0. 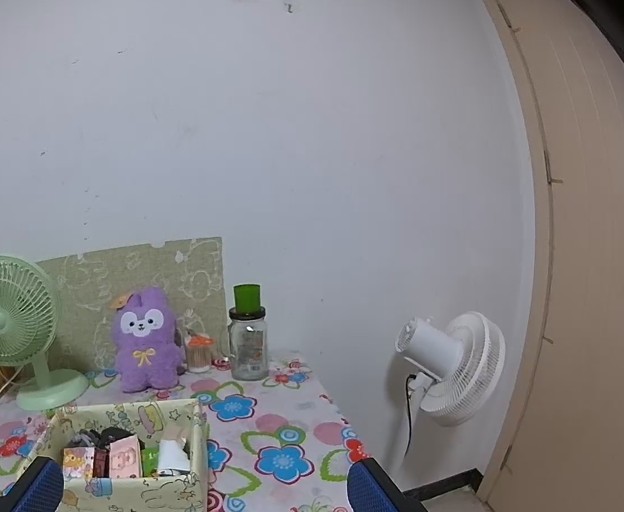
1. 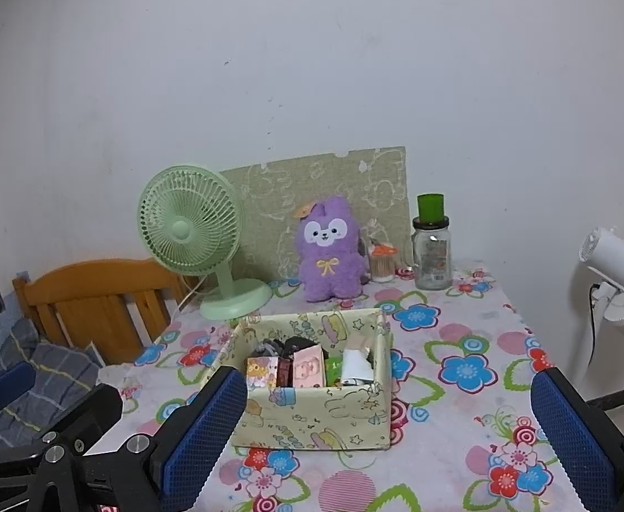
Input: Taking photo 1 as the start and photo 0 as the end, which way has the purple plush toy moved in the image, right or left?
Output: Left
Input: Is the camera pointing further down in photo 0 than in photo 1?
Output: No
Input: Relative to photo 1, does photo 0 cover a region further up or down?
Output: Up
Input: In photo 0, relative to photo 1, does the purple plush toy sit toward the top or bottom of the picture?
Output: Bottom
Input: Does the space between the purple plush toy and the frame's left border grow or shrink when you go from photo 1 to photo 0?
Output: Shrink
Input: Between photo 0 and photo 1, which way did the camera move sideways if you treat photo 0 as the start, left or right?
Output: Left
